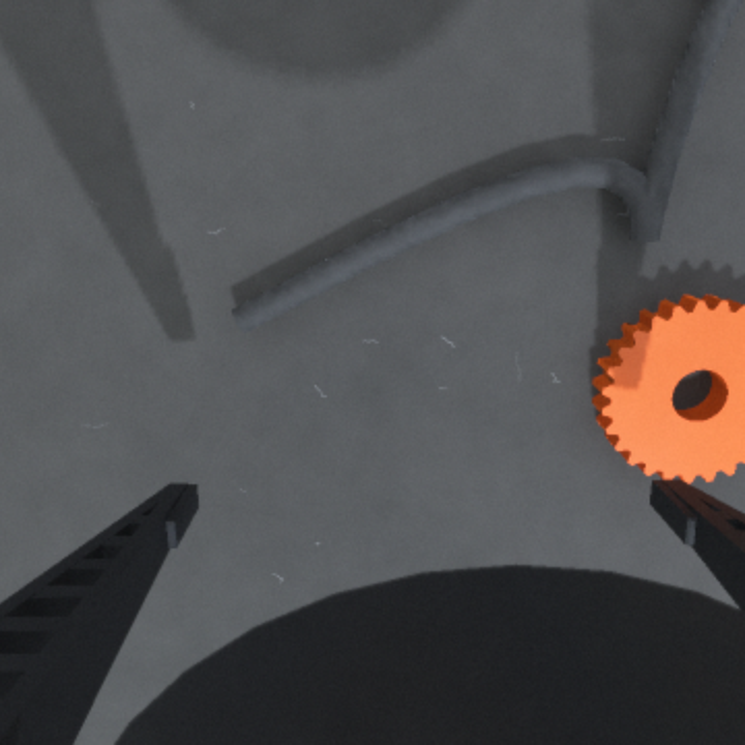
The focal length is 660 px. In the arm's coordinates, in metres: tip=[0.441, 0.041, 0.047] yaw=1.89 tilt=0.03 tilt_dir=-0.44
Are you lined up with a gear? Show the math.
Gear: at (729, 402)
Going straight down, the gripper lands at: (417, 440)
Offset right in the image ≈ 0.075 m
Offset up in the image ≈ 0.013 m
Image right, in the arm's axes = (cos(yaw), sin(yaw)) = (cos(1.89), sin(1.89)) = (-0.314, 0.949)
Image up, in the arm's axes = (-sin(yaw), cos(yaw)) = (-0.949, -0.314)
Move = offset right × image right + offset up × image up = 0.075 × (-0.314, 0.949) + 0.013 × (-0.949, -0.314) = (-0.036, 0.067) m
Target = tip + move = (0.441, 0.041) + (-0.036, 0.067) = (0.405, 0.108) m
Length of the move = √((-0.036)² + 0.067²) = 0.076 m
Lined up (within 0.02 m)? 0.076 ≥ 0.02, so no
